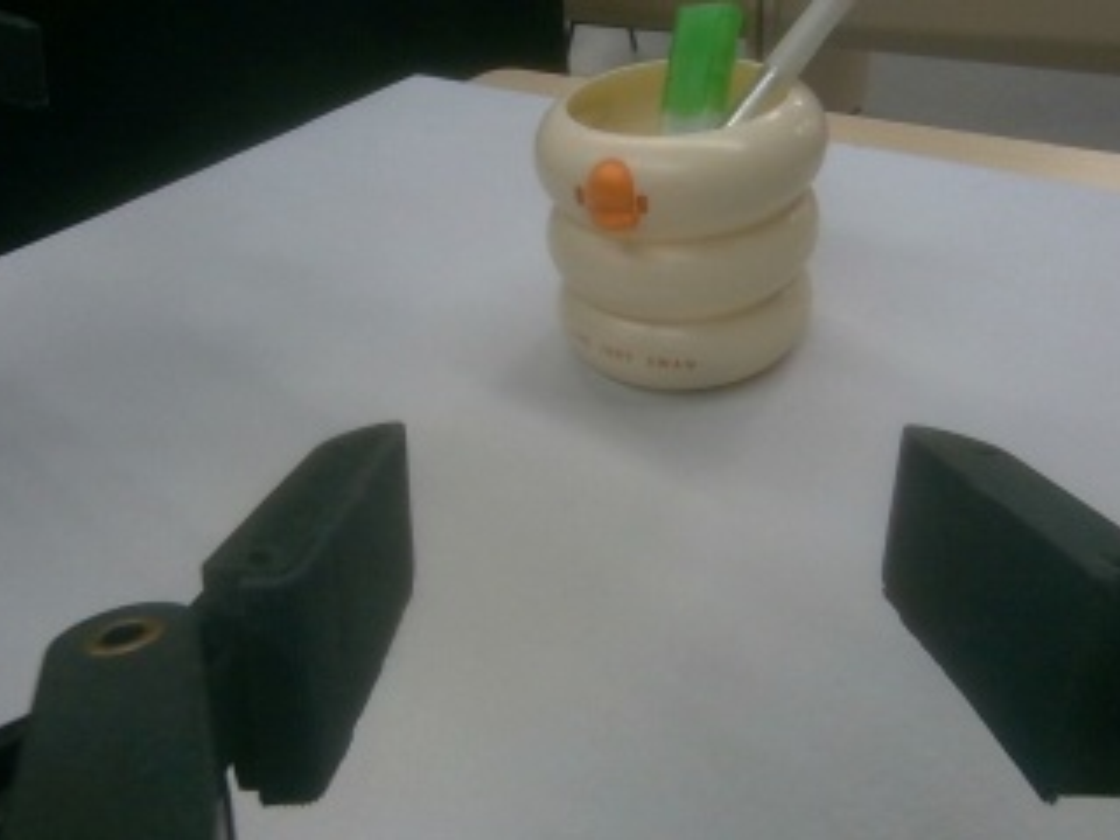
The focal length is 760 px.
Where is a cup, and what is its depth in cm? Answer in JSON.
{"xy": [680, 208], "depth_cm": 23.9}
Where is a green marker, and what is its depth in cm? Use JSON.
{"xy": [691, 85], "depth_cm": 27.4}
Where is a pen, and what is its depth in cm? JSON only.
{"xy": [796, 50], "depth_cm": 25.1}
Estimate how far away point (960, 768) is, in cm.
18.2
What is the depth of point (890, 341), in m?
0.31
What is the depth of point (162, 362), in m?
0.35
